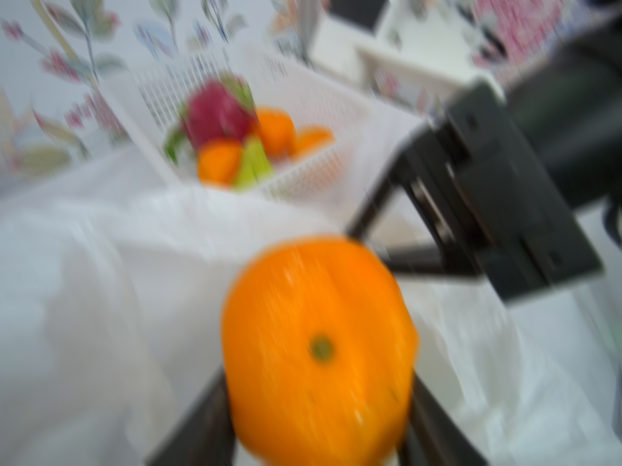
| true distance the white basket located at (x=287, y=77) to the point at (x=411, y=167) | 15.4 inches |
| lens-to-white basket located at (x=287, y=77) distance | 17.1 inches |
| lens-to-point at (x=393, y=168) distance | 4.8 inches |
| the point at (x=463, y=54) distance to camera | 4.3 inches |
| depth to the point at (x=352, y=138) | 11.8 inches |
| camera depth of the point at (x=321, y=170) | 13.4 inches |
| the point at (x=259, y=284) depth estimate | 3.1 inches |
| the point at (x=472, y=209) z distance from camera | 3.6 inches |
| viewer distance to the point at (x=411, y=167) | 4.7 inches |
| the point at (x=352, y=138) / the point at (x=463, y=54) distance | 7.7 inches |
